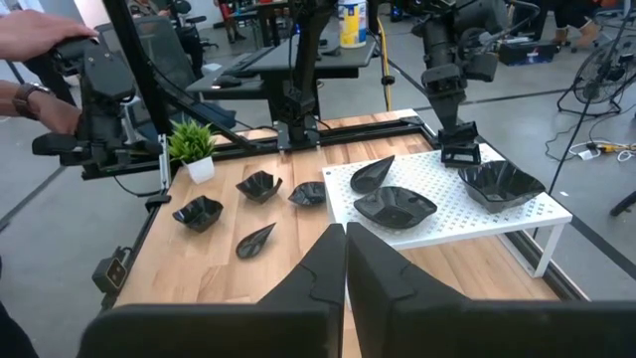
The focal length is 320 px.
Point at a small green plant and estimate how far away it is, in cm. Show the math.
Pixel: (191, 139)
Opposite edges: (169, 141), (214, 141)
Size in pixels = 214 - 169 = 45 px
True size ≈ 10.6 cm
Distance = focal length * true size / size in pixels = 320 * 10.6 / 45 = 75.4 cm
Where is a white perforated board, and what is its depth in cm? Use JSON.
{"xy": [460, 222], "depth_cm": 44.6}
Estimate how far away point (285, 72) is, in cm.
117.5
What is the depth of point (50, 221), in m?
2.153
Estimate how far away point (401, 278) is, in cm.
6.7
